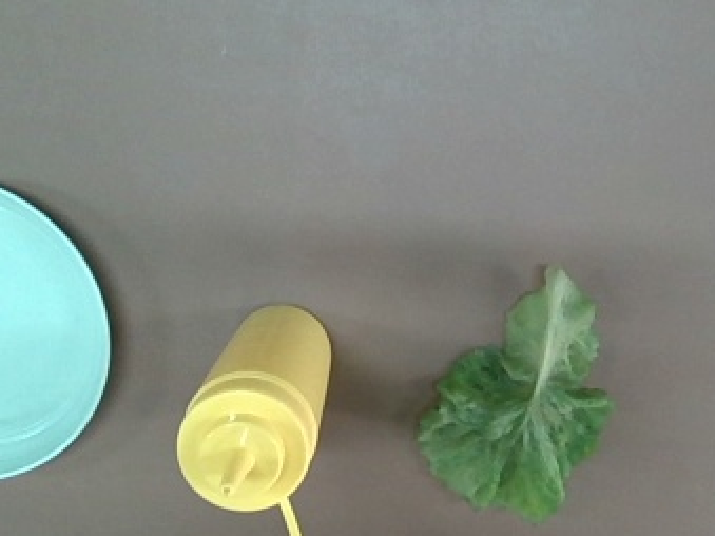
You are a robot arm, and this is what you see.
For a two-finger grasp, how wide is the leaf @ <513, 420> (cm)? Around 14.3 cm across.
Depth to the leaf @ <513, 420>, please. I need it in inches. 20.9 in.
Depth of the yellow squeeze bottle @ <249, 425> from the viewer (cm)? About 36.8 cm.
